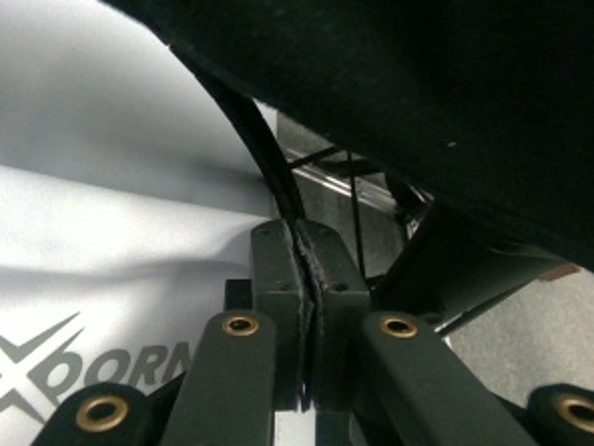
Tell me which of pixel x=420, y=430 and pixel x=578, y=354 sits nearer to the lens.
pixel x=420, y=430
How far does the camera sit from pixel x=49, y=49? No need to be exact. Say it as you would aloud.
fifteen centimetres
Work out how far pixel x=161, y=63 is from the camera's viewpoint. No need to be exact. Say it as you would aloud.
eighteen centimetres
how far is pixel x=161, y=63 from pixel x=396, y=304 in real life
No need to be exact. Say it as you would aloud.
twenty-four centimetres
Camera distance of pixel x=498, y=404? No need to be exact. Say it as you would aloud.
six centimetres
